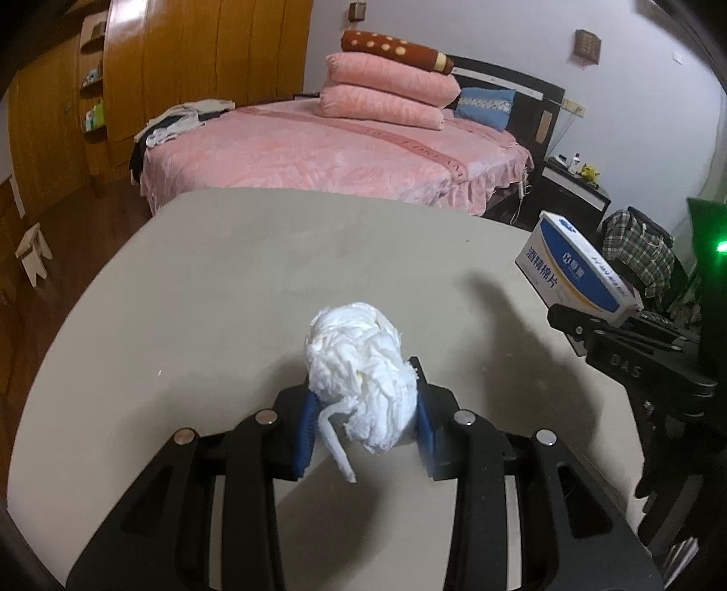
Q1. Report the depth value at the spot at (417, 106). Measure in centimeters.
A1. roughly 106.4 centimeters

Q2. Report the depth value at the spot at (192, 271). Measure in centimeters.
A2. roughly 22.7 centimeters

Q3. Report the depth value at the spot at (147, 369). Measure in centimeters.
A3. roughly 15.2 centimeters

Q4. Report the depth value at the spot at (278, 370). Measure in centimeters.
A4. roughly 17.3 centimeters

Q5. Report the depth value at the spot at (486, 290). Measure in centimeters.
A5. roughly 25.9 centimeters

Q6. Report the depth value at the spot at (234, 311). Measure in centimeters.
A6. roughly 20.2 centimeters

